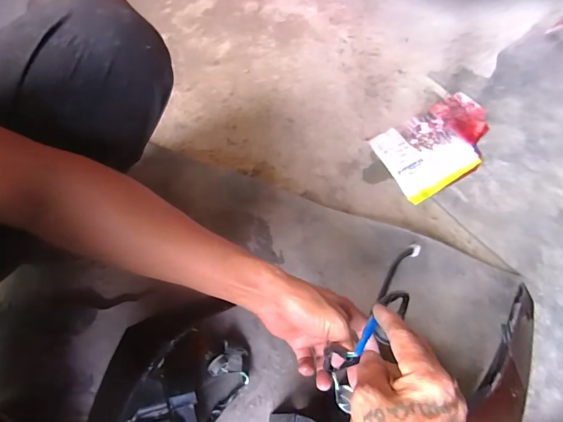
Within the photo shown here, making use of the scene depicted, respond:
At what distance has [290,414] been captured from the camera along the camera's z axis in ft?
1.639

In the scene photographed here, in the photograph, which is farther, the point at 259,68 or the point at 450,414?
the point at 259,68

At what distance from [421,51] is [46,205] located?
0.797 m

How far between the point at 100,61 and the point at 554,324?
702 mm

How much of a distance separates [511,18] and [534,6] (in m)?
0.056

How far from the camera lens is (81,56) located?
30.6 centimetres

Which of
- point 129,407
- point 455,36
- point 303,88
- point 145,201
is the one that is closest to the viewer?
point 145,201

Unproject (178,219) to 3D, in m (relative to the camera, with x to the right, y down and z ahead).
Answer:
(-0.099, 0.009, 0.336)

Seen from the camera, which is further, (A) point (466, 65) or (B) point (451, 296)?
(A) point (466, 65)

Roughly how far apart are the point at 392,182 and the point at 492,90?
293 millimetres

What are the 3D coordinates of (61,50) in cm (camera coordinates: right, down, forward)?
(-19.1, -13.8, 30.2)

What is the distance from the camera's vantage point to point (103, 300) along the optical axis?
56.1 cm

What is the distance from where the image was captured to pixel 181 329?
0.428 metres

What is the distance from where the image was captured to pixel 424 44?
83.3cm

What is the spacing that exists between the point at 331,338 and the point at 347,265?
0.809ft

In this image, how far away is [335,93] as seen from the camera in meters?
0.758

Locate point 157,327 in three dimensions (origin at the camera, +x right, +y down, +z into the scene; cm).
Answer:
(-15.4, 14.4, 42.4)

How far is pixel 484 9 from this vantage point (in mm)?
878

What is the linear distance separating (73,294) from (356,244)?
1.554 feet

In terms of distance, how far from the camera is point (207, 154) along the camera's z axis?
2.218 feet

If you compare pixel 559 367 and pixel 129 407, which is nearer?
pixel 129 407

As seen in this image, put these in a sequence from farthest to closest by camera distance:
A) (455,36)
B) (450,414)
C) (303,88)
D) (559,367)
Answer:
1. (455,36)
2. (303,88)
3. (559,367)
4. (450,414)

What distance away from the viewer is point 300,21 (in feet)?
2.728
